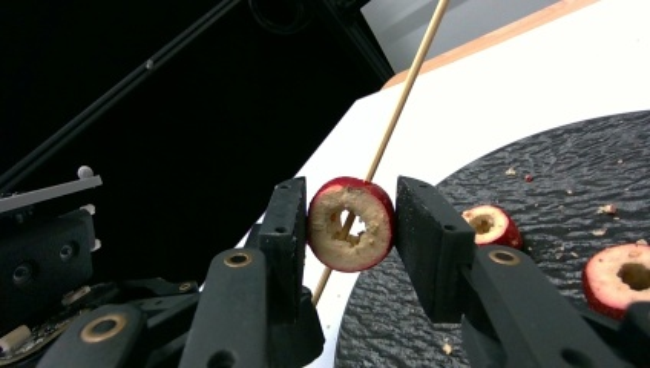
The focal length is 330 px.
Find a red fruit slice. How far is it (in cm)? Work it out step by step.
Pixel: (348, 195)
Edge pixels: (351, 177), (351, 272)
Apparent size = 272 - 177 = 95 px
Physical size ≈ 2.5 cm
Distance from the camera = focal length * physical size / apparent size = 330 * 2.5 / 95 = 8.7 cm
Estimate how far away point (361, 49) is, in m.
1.429
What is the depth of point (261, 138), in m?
1.352
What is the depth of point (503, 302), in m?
0.056
